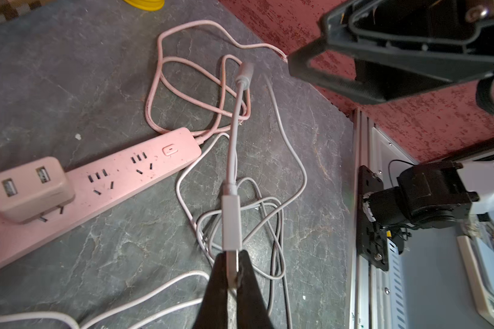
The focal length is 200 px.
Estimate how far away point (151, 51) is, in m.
0.340
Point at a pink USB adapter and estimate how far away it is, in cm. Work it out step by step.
Location: (29, 190)
Edges: (20, 165), (39, 216)
Span in pixels = √((39 − 20)² + (216 − 165)²) = 54 px
Physical span ≈ 4.1 cm
Distance = focal length × physical span ÷ span in pixels = 200 × 4.1 ÷ 54 = 15.2 cm
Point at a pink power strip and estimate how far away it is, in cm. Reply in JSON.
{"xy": [118, 170], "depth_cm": 21.3}
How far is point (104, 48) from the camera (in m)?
0.301
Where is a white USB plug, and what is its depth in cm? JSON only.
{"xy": [231, 224], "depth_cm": 8.9}
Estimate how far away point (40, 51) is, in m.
0.257
